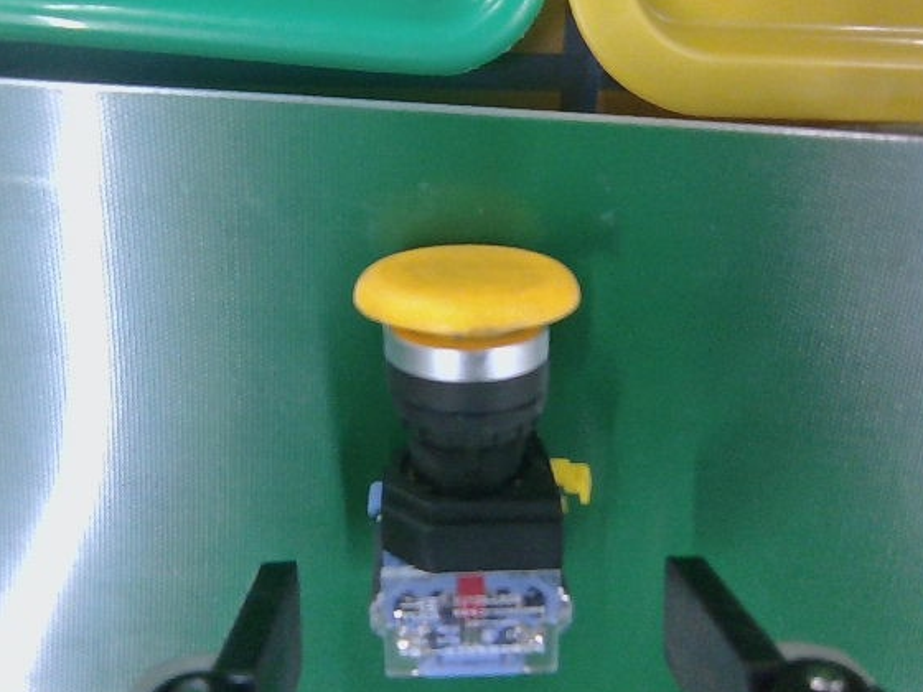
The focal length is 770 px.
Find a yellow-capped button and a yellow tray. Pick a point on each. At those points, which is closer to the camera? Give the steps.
Yellow-capped button: pixel (468, 290), depth ≈ 13.3 cm
Yellow tray: pixel (798, 18), depth ≈ 20.5 cm
Compare the depths: 13.3 < 20.5
Closer: yellow-capped button
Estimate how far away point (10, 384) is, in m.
0.158
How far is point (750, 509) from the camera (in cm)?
16.6
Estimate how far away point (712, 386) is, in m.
0.159
